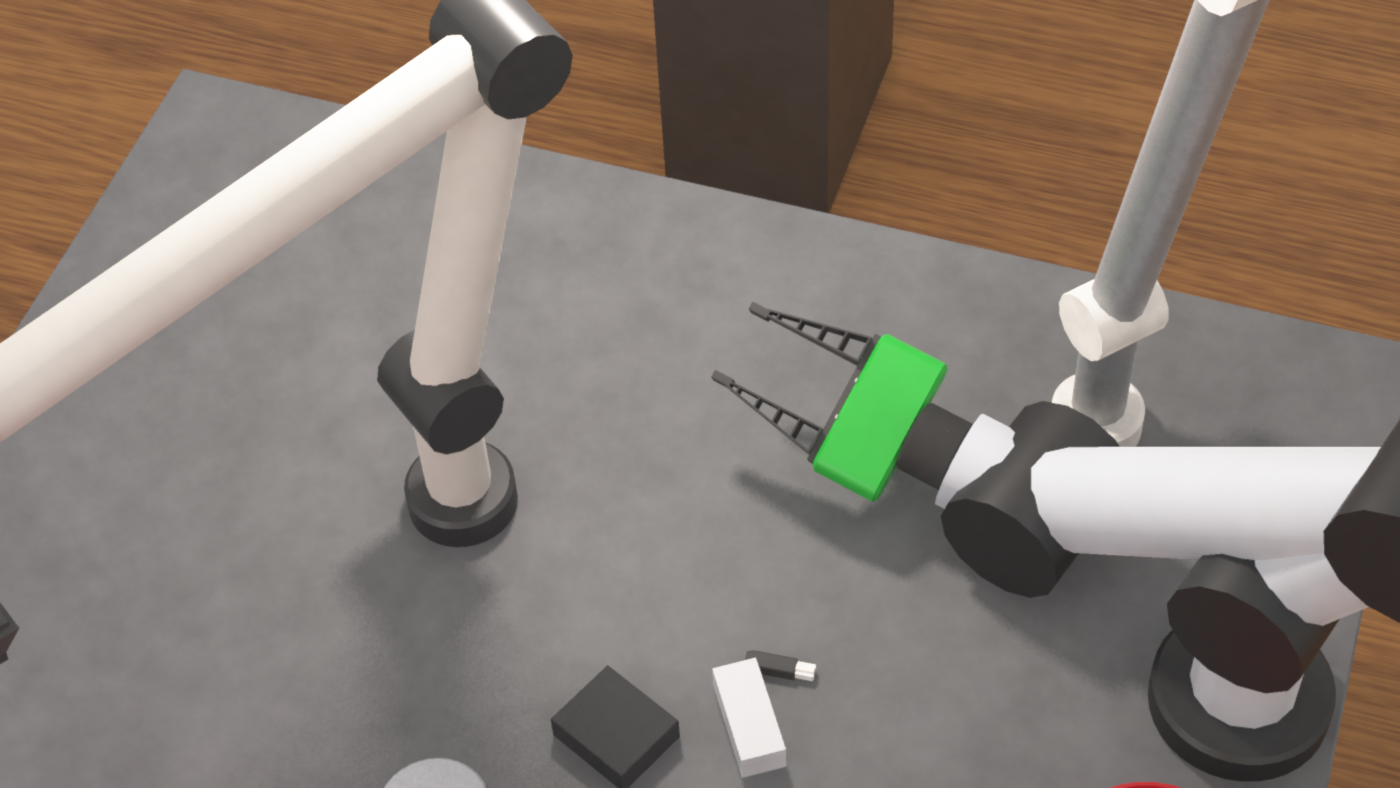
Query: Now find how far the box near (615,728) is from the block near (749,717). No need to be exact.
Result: 0.1 m
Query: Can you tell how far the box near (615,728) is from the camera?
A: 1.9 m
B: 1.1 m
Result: A
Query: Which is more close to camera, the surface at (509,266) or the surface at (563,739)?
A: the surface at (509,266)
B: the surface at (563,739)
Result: B
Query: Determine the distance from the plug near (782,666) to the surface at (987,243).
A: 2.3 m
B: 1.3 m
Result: B
